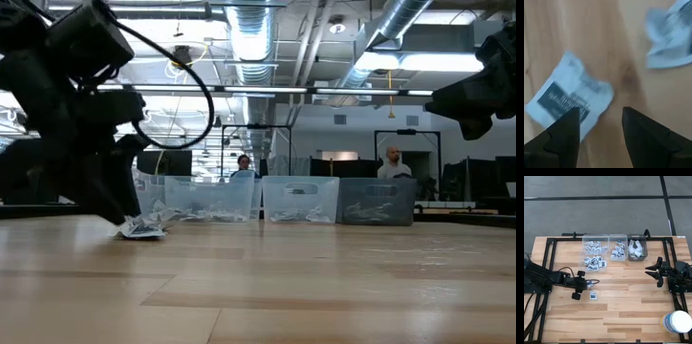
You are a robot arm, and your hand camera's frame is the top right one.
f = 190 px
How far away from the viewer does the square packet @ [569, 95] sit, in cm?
12.5 centimetres.
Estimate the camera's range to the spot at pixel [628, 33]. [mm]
132 millimetres.
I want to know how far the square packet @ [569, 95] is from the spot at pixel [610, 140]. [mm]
40 millimetres.
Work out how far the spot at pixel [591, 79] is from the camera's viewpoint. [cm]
12.5 centimetres.
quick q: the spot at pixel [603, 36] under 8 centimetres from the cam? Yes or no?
No.
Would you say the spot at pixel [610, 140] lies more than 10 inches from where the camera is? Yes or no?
No.
